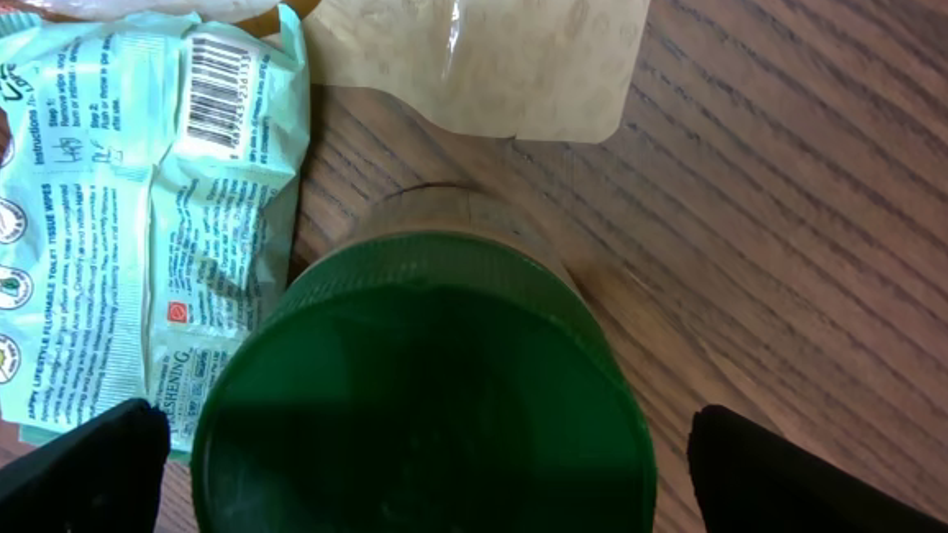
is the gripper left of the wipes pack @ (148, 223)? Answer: no
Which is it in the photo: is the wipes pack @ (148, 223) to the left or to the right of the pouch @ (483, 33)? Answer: left
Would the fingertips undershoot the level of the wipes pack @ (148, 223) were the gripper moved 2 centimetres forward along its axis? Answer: yes
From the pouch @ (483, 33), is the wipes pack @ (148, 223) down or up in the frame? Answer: down
